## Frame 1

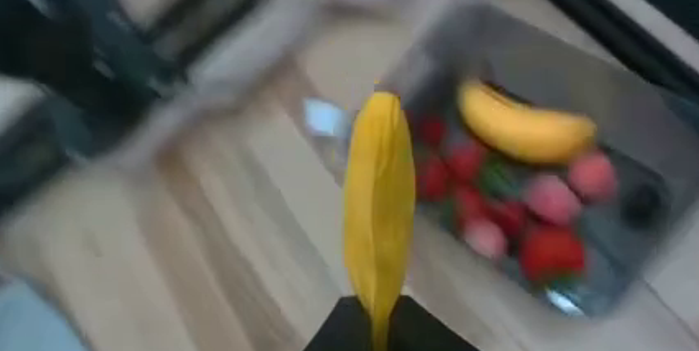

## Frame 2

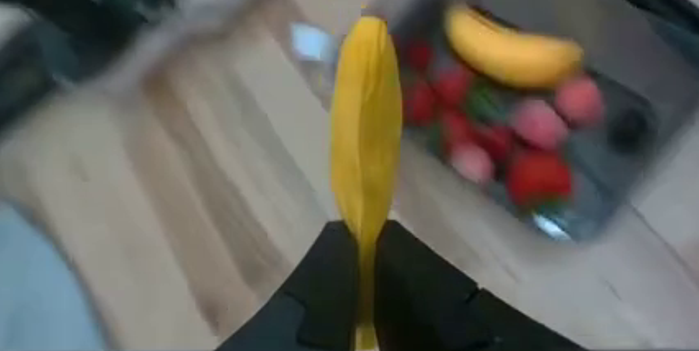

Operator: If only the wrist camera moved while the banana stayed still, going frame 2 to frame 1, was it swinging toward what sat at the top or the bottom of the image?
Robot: the top
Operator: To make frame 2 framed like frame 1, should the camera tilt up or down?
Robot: up
